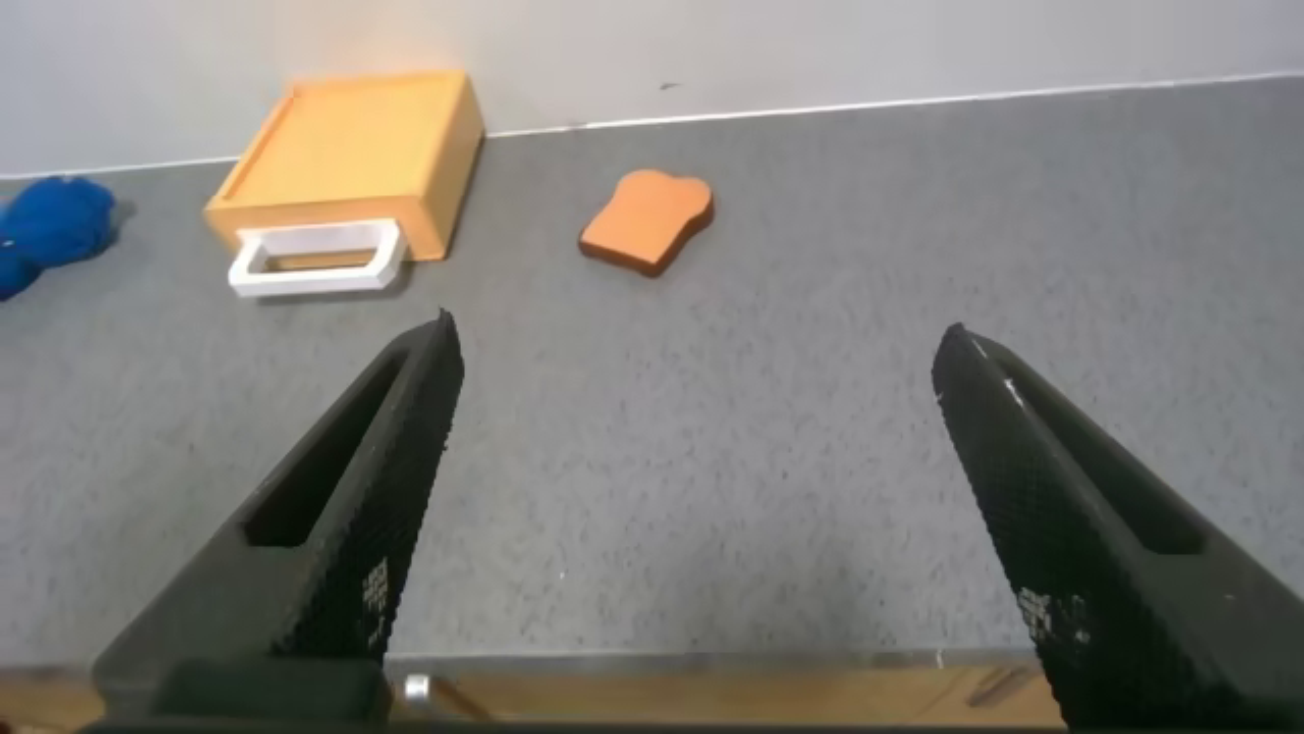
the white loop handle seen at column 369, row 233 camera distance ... 58.2cm
